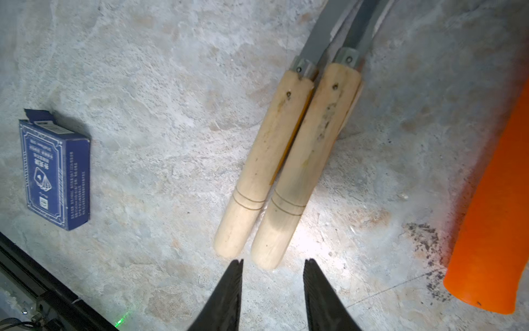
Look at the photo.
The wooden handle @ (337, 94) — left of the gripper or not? no
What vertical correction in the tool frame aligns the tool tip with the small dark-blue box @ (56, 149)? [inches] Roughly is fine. up by 1 inch
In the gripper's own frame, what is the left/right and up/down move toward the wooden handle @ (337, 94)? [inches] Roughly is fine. right by 1 inch, up by 3 inches
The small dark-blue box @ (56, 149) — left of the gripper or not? yes
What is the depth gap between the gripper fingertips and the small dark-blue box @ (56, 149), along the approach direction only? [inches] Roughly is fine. approximately 4 inches
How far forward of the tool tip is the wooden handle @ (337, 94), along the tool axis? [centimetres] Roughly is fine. approximately 4 centimetres
